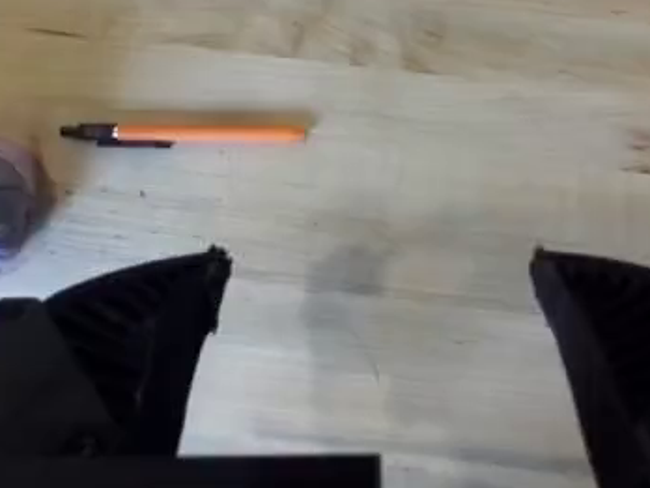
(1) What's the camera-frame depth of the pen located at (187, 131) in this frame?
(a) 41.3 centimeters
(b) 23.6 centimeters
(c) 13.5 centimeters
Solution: a
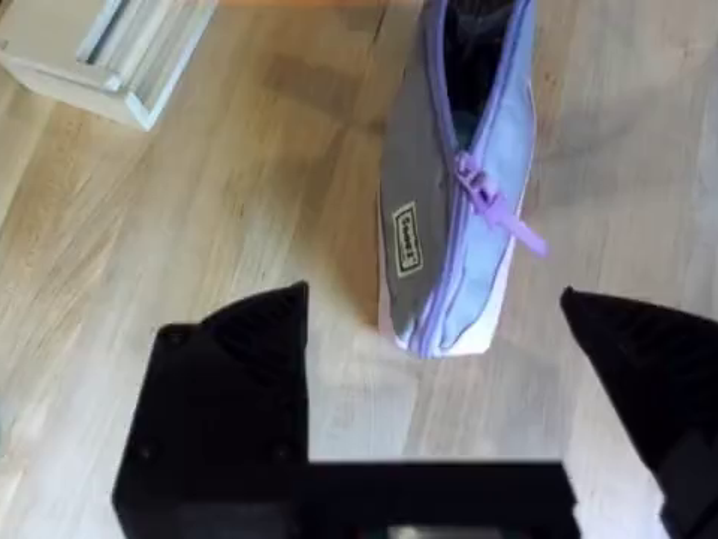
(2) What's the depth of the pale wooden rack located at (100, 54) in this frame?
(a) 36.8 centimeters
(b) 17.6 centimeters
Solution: a
